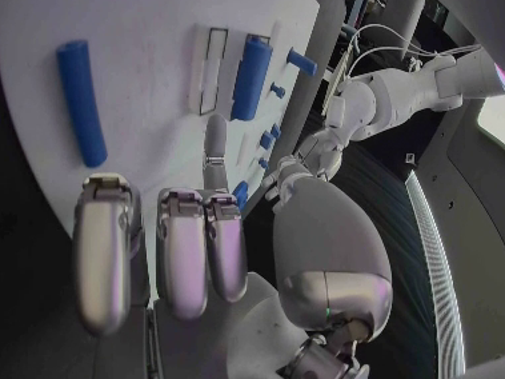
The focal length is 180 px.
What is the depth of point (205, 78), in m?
0.12
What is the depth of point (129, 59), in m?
0.08
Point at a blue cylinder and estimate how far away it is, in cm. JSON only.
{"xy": [252, 71], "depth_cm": 14.1}
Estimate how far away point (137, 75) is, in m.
0.09
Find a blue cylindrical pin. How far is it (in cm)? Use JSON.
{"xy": [308, 66], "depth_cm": 22.0}
